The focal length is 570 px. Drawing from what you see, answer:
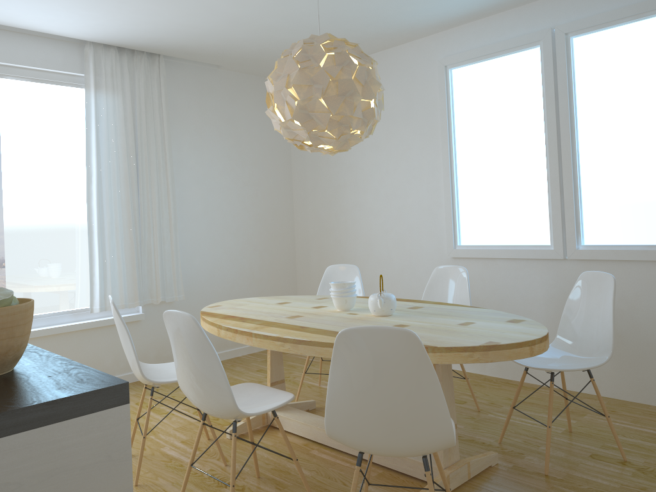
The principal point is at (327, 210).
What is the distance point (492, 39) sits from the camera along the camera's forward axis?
13.9 feet

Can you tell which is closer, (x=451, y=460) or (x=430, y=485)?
(x=430, y=485)

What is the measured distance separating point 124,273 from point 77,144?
3.55 feet

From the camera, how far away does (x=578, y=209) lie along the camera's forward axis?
377 cm

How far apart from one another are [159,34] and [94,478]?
3866 millimetres

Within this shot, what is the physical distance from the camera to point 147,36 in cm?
433

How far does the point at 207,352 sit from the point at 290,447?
621 millimetres

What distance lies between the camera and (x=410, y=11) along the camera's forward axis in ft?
13.3

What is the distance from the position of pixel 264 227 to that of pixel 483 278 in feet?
7.38

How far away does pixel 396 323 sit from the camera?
2716 mm

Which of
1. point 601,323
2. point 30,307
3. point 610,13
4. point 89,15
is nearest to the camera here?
point 30,307

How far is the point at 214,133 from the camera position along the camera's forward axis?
5.25 meters

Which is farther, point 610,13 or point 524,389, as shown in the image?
point 524,389

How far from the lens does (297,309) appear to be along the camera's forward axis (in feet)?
10.8

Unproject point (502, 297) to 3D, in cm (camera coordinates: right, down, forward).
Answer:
(130, 65, 421)

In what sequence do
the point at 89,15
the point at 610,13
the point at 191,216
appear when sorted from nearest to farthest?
the point at 610,13, the point at 89,15, the point at 191,216

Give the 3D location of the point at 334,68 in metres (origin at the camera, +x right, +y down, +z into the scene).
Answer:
(0.03, -0.69, 2.76)

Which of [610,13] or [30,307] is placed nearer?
[30,307]

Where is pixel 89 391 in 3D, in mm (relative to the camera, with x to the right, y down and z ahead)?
(-423, 321, 1005)

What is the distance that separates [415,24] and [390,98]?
2.50 feet

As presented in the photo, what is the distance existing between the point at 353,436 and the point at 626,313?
250 cm

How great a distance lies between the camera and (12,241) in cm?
411

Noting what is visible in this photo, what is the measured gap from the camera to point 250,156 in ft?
18.1
